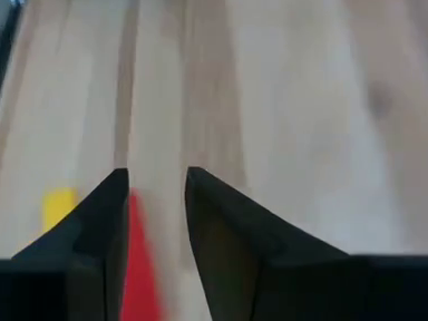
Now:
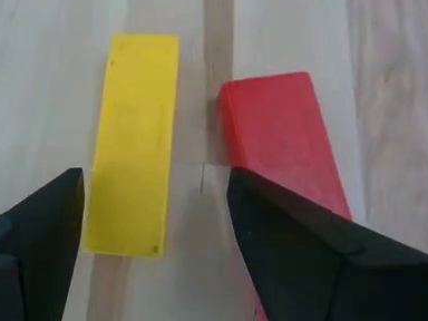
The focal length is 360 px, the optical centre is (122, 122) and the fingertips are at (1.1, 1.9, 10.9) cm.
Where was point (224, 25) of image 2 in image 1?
[125, 165]
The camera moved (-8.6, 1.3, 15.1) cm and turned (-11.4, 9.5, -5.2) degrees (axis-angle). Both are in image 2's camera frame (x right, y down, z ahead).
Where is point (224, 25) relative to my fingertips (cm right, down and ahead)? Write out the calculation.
In image 1: (125, 165)
Lens distortion: small
Corrected for the turn = (125, 165) rotated by (11.4, -9.5, 5.2) degrees = (64, 90)
Parallax in x = 64 - 224 = -160 px
Pixels from centre = 64 - 122 = -58 px
Depth = (focal length * move right - pixels from centre * move ahead) / parallax = (360 * (-8.6) - (-58) * 15.1) / (-160) = (-3096 - (-875.8)) / (-160) = -2220.2 / (-160) = 13.9 cm
Right of the camera = (x - centre x) * depth / focal length = (224 - 122) * 13.9 / 360 = 3.9 cm
Down from the camera = (y - centre y) * depth / focal length = (25 - 122) * 13.9 / 360 = -3.7 cm
Offset = (right, down, depth) - fingertips = (3.9, -3.7, 13.9) - (1.1, 1.9, 10.9) = (2.8, -5.6, 3.0) cm
If I closed now, would that point be between the fingertips? no
